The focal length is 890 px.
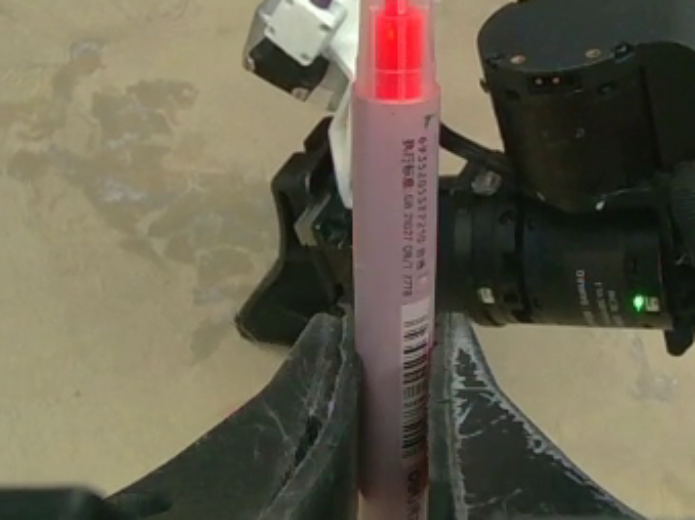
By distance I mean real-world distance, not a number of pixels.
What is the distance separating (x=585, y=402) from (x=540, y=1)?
266 millimetres

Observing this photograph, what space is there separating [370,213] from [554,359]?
38.5cm

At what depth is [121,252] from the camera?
0.43m

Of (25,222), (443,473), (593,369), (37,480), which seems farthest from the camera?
(593,369)

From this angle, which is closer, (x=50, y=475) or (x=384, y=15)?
(x=384, y=15)

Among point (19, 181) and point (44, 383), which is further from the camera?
point (19, 181)

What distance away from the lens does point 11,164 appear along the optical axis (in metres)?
0.44

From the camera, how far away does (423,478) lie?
0.12 metres

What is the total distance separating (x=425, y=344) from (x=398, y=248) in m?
0.01

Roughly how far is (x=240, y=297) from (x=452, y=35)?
27.8 cm

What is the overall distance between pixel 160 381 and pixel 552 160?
21.6cm

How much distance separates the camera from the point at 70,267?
0.42 metres

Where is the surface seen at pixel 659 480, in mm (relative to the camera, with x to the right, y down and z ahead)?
(163, 115, 454)

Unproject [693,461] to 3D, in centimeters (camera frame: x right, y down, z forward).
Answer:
(18.8, 10.9, 46.9)

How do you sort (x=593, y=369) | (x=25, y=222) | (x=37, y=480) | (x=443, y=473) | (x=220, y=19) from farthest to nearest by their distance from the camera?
(x=220, y=19)
(x=593, y=369)
(x=25, y=222)
(x=37, y=480)
(x=443, y=473)

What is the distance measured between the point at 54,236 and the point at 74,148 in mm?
55

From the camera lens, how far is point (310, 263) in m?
0.35

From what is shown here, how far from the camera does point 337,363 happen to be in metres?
0.12

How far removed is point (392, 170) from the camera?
0.358 ft

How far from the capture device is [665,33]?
23.2 cm

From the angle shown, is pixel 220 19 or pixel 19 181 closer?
pixel 19 181

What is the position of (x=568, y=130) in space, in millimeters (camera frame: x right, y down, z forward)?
(65, -38, 252)

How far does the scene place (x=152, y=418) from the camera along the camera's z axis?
39.2cm
